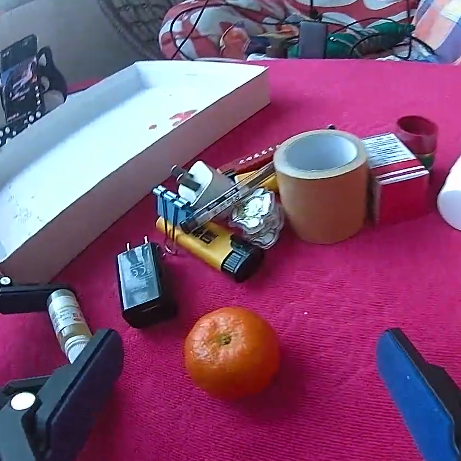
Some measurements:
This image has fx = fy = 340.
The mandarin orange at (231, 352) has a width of 4 centimeters.
